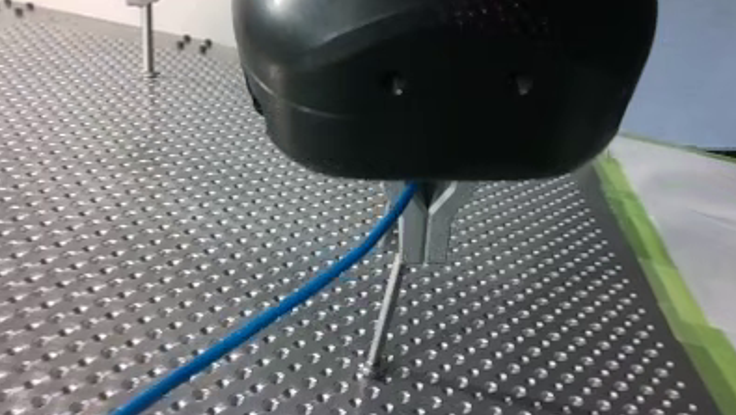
Q1. Which of the thin post near (x=382, y=322) and pixel (x=282, y=201) is the camera farther from?
A1. pixel (x=282, y=201)

Q2. Say which is nearer to the lens: pixel (x=263, y=246) or pixel (x=271, y=153).
A2. pixel (x=263, y=246)

Q3. the depth at pixel (x=181, y=58) in cm? Roughly is fine.
A3. 75 centimetres

Q4. So how far is the thin post near (x=382, y=322) from pixel (x=181, y=58) in cm? Roughly is fine.
A4. 55 centimetres

